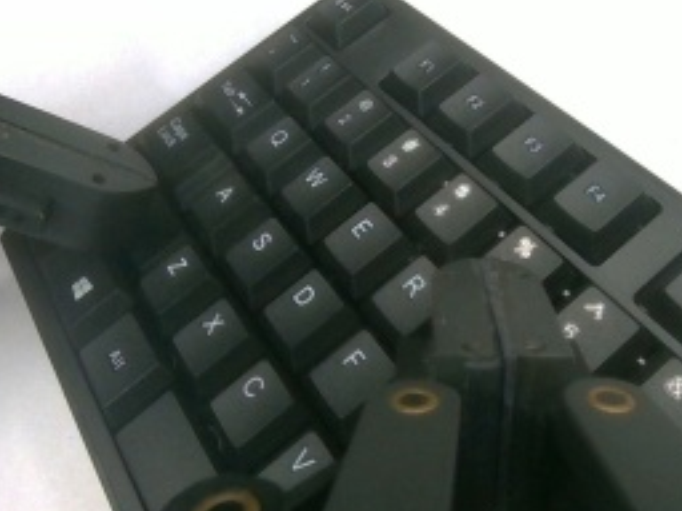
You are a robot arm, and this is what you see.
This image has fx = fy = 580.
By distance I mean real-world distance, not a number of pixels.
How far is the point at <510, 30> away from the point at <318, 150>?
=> distance from the point at <510, 30> to the point at <318, 150> is roughly 7.7 cm
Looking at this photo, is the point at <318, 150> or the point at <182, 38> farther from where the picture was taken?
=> Depth comparison of the point at <318, 150> and the point at <182, 38>: the farther is the point at <182, 38>.
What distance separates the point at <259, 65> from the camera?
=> The point at <259, 65> has a depth from the camera of 16.7 cm.
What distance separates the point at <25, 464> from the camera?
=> The camera's distance to the point at <25, 464> comes out to 15.0 cm.
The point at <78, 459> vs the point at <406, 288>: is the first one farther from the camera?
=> yes
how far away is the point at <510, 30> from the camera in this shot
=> From the look of it, the point at <510, 30> is 17.3 cm from the camera.
